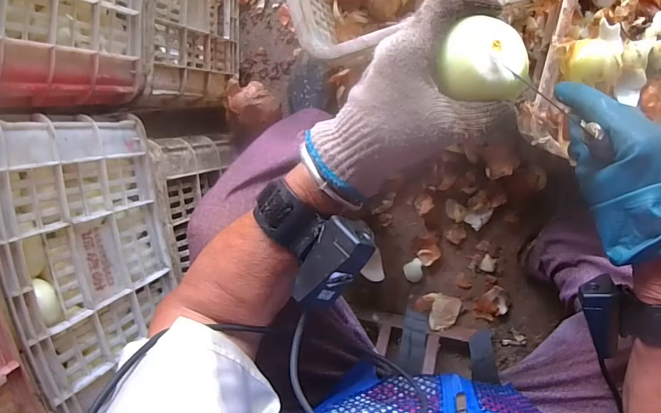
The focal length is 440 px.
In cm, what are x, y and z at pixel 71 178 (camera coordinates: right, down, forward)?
(-29.9, -1.9, 43.6)

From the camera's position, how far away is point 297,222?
306mm

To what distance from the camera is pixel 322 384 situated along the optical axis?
0.42 m

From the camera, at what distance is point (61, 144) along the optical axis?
1.370ft

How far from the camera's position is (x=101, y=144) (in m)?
0.48

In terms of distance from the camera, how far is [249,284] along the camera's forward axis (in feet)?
1.04

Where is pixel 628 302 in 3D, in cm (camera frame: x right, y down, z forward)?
(21.5, 8.1, 26.7)

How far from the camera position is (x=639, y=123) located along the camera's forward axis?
0.757 ft

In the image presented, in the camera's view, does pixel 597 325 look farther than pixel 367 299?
No

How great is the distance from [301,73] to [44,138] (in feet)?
1.52

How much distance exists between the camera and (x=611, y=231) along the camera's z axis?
25.5cm

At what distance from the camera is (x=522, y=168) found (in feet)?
2.30

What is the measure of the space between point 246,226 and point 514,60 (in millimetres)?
220

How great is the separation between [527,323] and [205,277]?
0.65 meters

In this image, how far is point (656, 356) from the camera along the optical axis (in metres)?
0.25

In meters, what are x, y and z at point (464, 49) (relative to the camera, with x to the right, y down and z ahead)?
(0.082, -0.097, 0.250)

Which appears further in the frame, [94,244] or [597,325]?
[94,244]

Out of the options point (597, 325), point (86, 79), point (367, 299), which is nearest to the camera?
point (597, 325)

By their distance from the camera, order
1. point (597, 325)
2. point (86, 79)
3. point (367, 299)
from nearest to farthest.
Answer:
1. point (597, 325)
2. point (86, 79)
3. point (367, 299)

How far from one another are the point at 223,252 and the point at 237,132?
47.5 cm

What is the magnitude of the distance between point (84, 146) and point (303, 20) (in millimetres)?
308

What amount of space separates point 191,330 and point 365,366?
0.658 ft
